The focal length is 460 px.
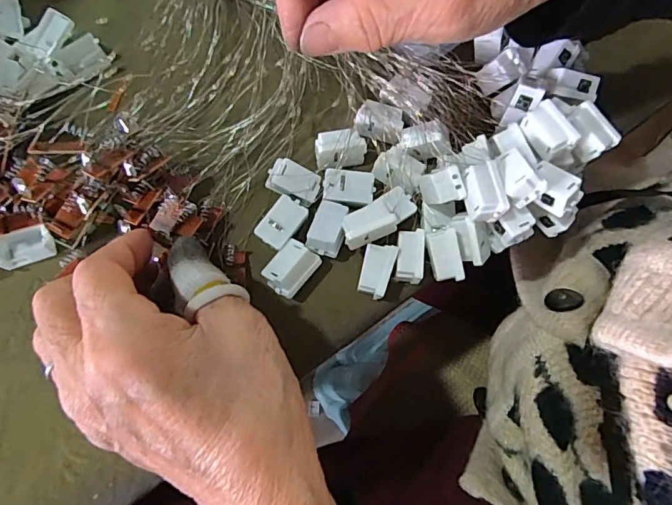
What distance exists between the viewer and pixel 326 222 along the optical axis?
23.5 centimetres

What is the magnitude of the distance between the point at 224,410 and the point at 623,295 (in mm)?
169

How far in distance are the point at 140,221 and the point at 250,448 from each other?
125mm

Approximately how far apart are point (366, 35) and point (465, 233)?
0.345ft

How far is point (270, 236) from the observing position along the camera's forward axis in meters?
0.235

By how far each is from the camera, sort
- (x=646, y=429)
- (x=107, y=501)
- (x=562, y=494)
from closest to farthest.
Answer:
1. (x=646, y=429)
2. (x=107, y=501)
3. (x=562, y=494)

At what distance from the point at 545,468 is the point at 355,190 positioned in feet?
0.583

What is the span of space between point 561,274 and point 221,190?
209 mm

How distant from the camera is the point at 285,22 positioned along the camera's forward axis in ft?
0.605

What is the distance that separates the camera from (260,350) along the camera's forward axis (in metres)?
0.177

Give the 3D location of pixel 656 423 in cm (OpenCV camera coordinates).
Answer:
(12.4, 6.6, 17.9)

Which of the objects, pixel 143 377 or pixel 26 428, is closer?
pixel 143 377

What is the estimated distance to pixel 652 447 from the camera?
0.178m

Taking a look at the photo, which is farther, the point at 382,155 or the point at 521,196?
the point at 382,155

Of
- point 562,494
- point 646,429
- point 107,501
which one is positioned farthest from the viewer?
point 562,494

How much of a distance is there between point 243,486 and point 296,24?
0.570ft

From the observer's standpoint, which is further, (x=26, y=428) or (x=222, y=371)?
(x=26, y=428)

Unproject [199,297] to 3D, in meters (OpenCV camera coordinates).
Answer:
(-0.056, 0.018, 0.189)

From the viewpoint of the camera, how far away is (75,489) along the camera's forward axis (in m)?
0.206

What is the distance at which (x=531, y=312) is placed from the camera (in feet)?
0.913

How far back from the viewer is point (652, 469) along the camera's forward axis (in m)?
0.177

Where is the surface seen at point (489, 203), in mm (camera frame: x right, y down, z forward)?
(70, -22, 211)

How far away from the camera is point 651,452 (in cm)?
17.7
